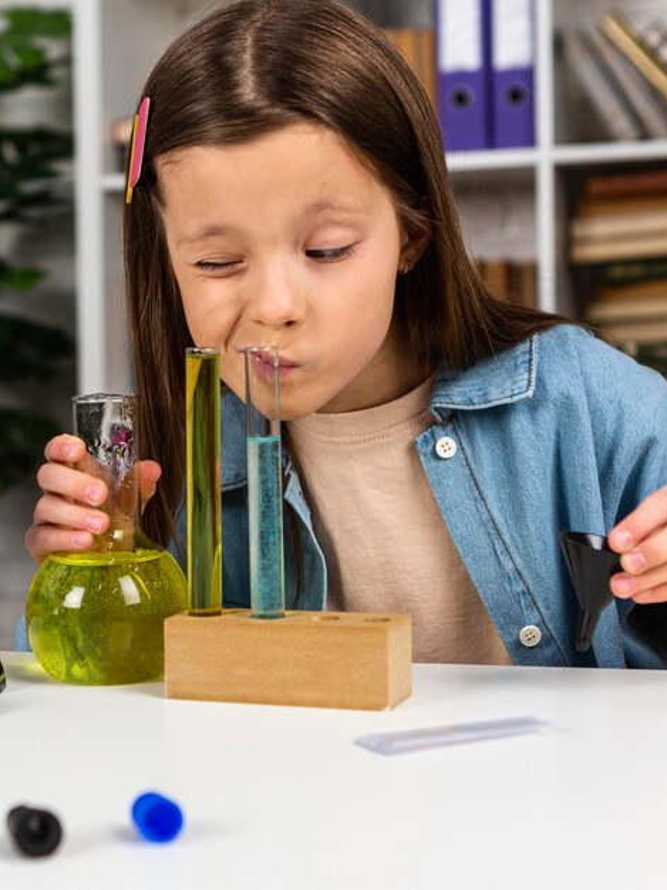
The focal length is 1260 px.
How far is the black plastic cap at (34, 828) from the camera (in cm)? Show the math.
Edges: (7, 831), (63, 831)
Real span ≈ 2.1 cm
Span in pixels = 63 - 7 = 56 px
Distance = focal length · real span / span in pixels = 1260 · 2.1 / 56 = 47.2 cm
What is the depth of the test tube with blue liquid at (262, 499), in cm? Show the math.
Edges: (262, 348), (269, 618)
Real span ≈ 16.1 cm
Span in pixels = √((269 - 262)² + (618 - 348)²) = 270 px
Distance = focal length · real span / span in pixels = 1260 · 16.1 / 270 = 75.1 cm
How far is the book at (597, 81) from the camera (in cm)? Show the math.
Edges: (565, 31), (630, 140)
Real span ≈ 21.7 cm
Span in pixels = √((630 - 565)² + (140 - 31)²) = 127 px
Distance = focal length · real span / span in pixels = 1260 · 21.7 / 127 = 215.3 cm
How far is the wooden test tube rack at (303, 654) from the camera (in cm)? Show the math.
Edges: (164, 653), (412, 665)
Real span ≈ 14.0 cm
Span in pixels = √((412 - 164)² + (665 - 653)²) = 248 px
Distance = focal length · real span / span in pixels = 1260 · 14.0 / 248 = 71.1 cm
